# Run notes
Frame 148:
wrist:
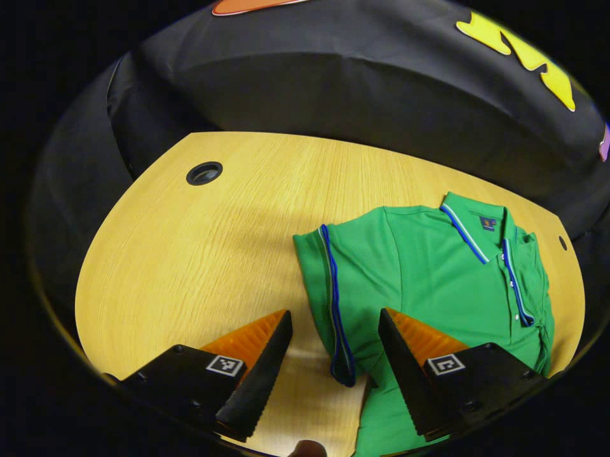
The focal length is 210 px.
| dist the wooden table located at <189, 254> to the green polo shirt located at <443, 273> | 0.249 m. |
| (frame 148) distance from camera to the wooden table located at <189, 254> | 0.172 m. |
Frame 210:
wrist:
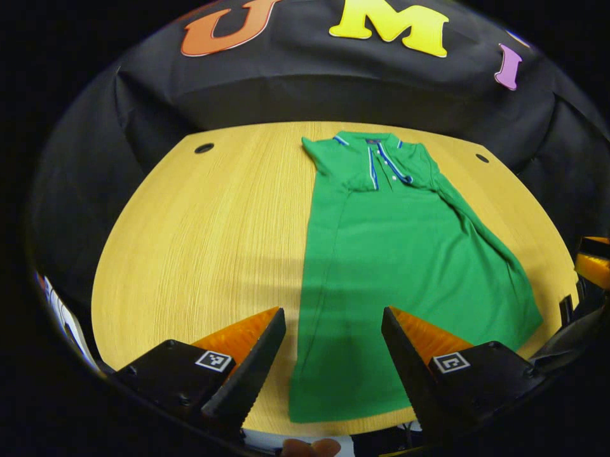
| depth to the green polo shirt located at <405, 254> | 0.225 m. |
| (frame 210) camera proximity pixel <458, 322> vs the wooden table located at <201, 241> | Pixel <458, 322>. |
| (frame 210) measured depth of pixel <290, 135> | 0.462 m. |
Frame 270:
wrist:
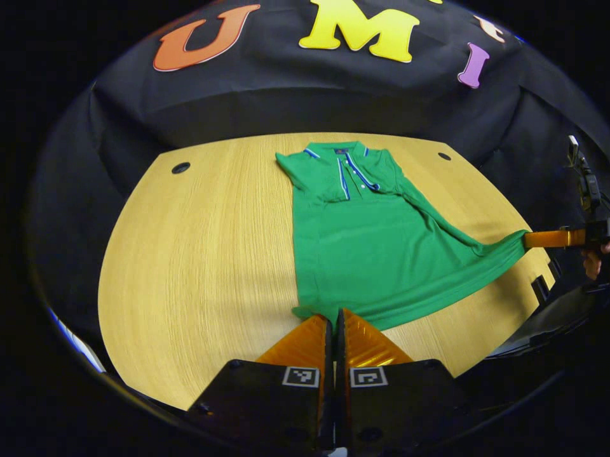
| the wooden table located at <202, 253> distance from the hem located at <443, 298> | 0.359 m. |
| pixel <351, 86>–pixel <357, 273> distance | 0.567 m. |
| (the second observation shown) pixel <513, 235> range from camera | 0.225 m. |
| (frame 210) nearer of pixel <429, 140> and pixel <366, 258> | Pixel <366, 258>. |
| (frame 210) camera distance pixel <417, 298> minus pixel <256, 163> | -0.188 m. |
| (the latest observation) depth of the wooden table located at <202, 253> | 0.280 m. |
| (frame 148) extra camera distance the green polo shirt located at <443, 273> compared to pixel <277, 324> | 0.042 m. |
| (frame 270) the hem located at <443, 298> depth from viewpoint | 0.218 m. |
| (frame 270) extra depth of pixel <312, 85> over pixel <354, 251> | 0.148 m. |
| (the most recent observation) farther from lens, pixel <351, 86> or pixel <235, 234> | Pixel <351, 86>. |
